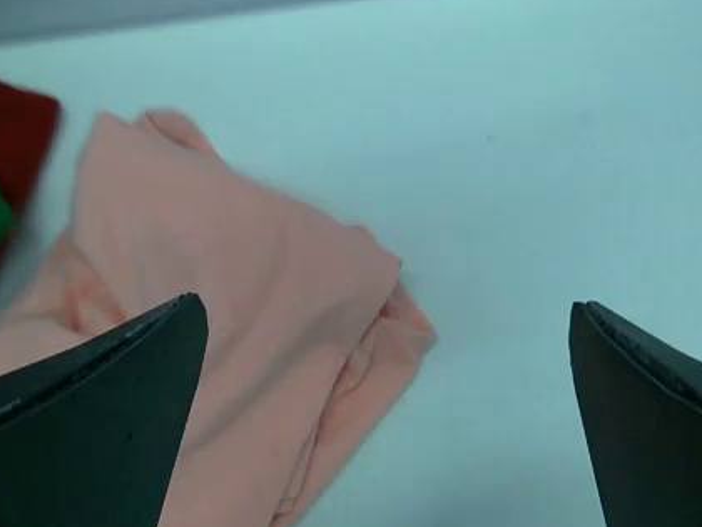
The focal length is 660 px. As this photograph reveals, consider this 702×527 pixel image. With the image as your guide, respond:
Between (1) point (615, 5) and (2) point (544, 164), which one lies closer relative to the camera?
(2) point (544, 164)

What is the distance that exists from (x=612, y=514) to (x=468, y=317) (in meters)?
0.311

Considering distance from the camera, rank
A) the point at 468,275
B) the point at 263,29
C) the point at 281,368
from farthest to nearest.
the point at 263,29 > the point at 468,275 > the point at 281,368

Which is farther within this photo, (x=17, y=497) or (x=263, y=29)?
(x=263, y=29)

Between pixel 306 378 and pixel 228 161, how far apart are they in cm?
15.8

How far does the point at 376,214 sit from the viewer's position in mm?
442

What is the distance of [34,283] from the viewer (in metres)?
0.402

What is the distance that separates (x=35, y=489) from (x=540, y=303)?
0.384m

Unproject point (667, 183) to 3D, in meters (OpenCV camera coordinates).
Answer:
(0.240, -0.061, 0.474)

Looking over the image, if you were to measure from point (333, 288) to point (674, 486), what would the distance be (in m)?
0.299

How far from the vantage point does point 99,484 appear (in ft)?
0.349

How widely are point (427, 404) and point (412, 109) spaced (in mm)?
209

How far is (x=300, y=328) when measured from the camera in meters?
0.379

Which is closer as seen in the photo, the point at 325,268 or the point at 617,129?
the point at 325,268

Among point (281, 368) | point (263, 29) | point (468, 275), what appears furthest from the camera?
point (263, 29)

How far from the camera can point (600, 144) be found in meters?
0.477

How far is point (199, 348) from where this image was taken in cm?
15.2

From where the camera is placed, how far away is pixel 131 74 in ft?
1.503

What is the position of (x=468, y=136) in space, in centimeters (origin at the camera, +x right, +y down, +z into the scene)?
(8.6, -9.3, 46.8)

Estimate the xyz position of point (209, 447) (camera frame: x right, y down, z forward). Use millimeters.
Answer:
(-78, 102, 376)

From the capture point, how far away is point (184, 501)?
373mm

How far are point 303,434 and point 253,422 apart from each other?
0.029m

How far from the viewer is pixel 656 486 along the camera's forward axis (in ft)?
0.316
